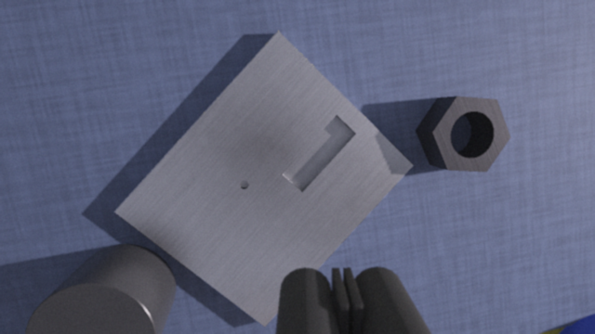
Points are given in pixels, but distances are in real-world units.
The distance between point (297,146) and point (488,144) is 10.2 cm.
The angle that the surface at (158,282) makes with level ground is 90 deg.
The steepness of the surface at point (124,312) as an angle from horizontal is 0 deg.
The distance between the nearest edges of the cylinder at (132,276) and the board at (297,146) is 0.7 cm.
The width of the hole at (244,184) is 0.5 cm.
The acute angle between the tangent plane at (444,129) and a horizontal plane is 0 deg.
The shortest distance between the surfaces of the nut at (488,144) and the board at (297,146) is 1.1 cm.
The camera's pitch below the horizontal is 78 deg.
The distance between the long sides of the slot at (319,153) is 1.5 cm.
